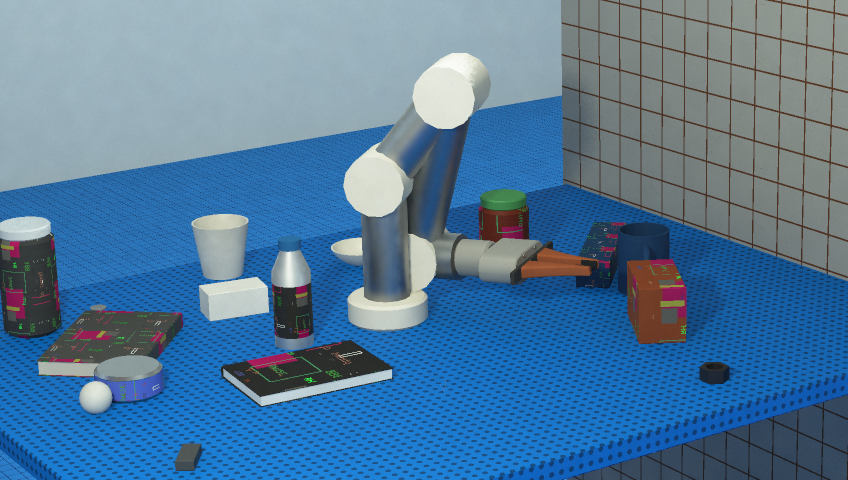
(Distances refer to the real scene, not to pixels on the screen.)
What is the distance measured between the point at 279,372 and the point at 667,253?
60.8 cm

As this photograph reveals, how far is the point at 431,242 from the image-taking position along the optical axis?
281.1cm

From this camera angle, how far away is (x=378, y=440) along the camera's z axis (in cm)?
242.1

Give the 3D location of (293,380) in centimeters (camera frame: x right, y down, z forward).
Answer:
(-16.2, 17.4, 257.6)

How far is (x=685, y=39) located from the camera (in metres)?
3.132

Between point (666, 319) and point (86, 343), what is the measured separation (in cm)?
75.5

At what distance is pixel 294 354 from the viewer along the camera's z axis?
2.666m

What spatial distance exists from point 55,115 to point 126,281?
3.108 meters

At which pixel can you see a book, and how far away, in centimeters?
(108, 340), 272.2 centimeters

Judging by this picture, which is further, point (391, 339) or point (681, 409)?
point (391, 339)

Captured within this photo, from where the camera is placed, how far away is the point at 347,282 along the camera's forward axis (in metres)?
2.992

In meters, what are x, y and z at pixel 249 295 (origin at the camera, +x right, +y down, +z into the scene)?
(-0.239, 0.076, 2.856)

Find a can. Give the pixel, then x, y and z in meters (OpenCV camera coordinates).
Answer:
(131, 378), at (-0.358, 0.170, 2.548)

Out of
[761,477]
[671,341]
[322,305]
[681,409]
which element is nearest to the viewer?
[681,409]

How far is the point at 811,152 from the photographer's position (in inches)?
115.85

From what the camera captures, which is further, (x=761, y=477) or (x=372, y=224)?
(x=761, y=477)

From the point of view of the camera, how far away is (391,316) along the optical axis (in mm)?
2774

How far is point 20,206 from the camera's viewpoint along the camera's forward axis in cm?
585.2

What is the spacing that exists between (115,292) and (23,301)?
0.221 m
